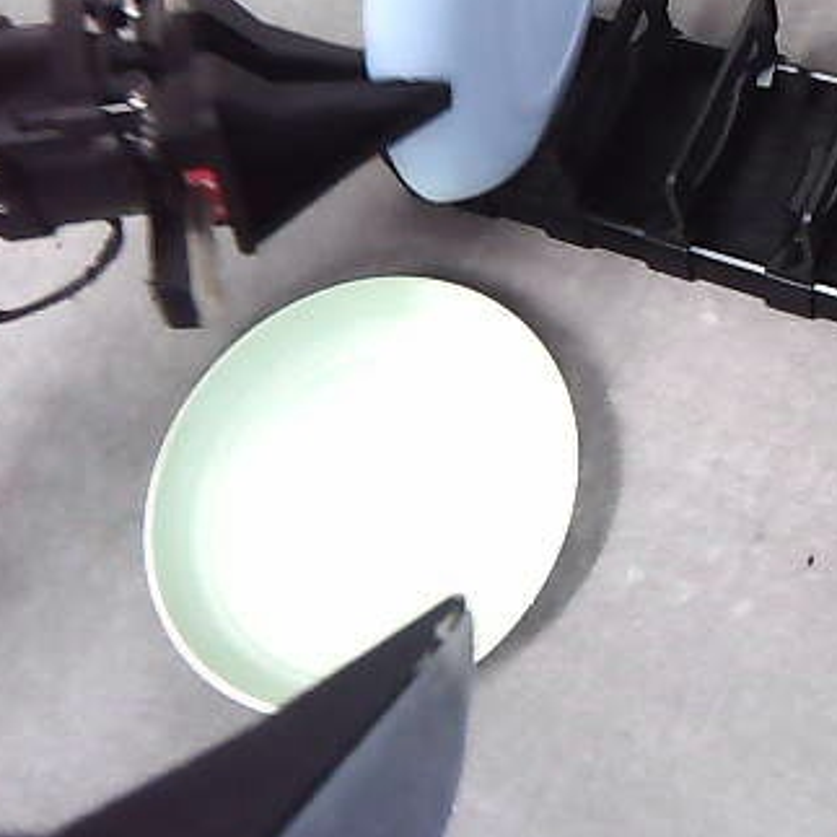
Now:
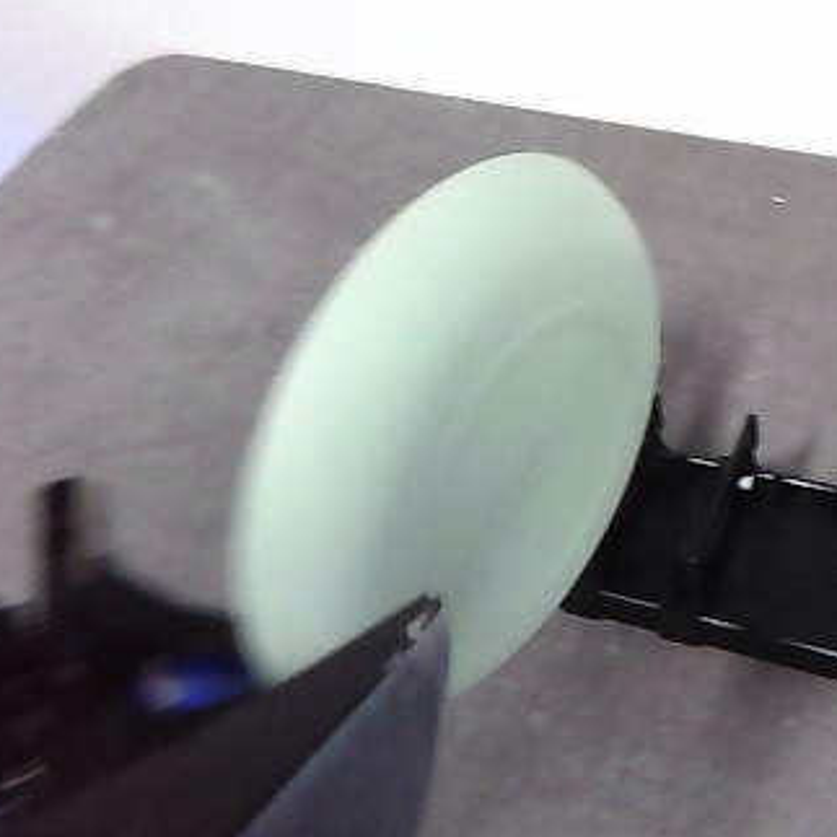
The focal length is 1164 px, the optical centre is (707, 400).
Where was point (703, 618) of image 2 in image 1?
[820, 286]
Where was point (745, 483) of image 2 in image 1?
out of view
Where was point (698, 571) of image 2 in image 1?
[816, 226]
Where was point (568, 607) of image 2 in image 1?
[653, 265]
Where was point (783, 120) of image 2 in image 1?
out of view
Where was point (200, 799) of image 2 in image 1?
on the gripper
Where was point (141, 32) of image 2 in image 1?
out of view
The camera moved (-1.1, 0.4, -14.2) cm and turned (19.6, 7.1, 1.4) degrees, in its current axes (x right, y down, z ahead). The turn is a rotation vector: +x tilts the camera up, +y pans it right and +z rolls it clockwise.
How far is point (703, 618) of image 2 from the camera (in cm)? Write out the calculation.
Match in image 1: (820, 286)
Lens distortion: small
With the camera's turn undone = (820, 286) rotated by (-19.6, -7.1, -1.4) degrees = (677, 689)
Parallax in y = 689 - 618 = 71 px
Pixels from centre = 689 - 400 = 289 px
Depth = (focal length · move down - pixels from centre · move ahead) / parallax = (1164 · 0.4 - 289 · (-14.2)) / 71 = (465.6 - (-4103.8)) / 71 = 4569.4 / 71 = 64.4 cm
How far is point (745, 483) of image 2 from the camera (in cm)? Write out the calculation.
Match in image 1: out of view, so can't triangulate
Depth ≈ 69.7 cm
